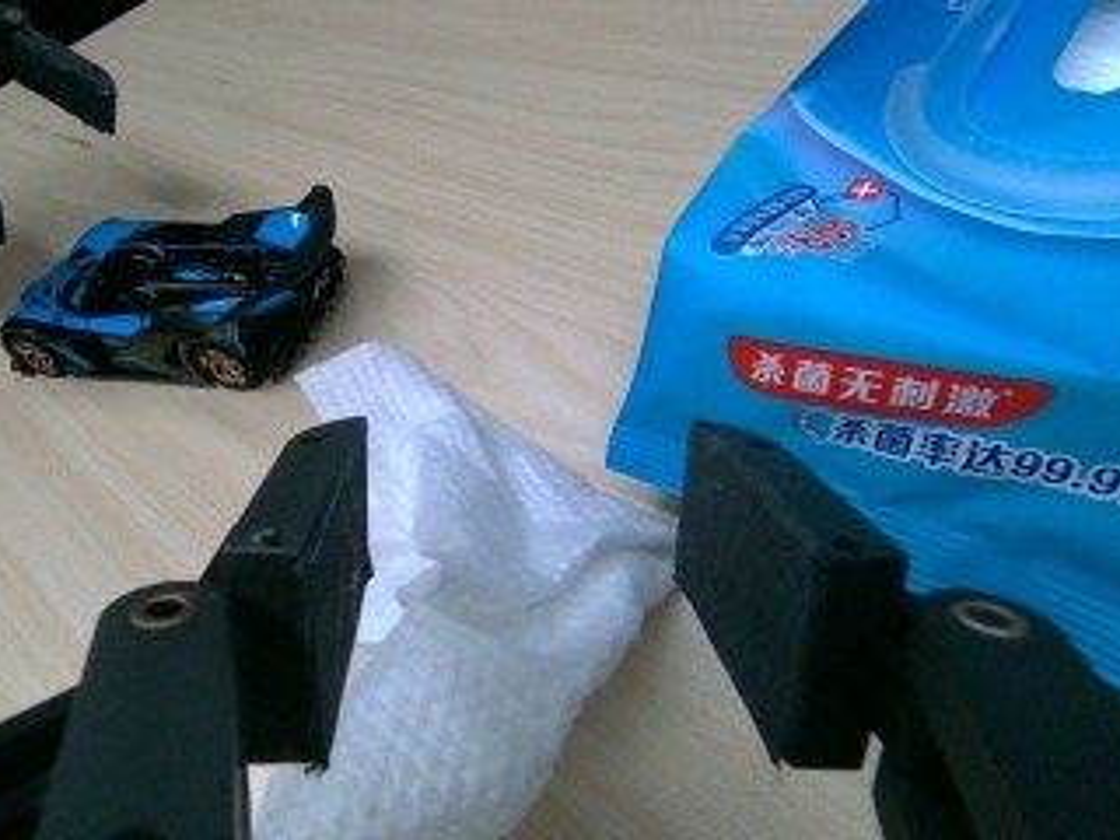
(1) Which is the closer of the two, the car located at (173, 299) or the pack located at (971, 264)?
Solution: the pack
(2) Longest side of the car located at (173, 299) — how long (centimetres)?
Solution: 12.7 cm
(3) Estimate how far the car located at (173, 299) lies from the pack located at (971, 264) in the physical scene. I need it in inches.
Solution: 8.6 in
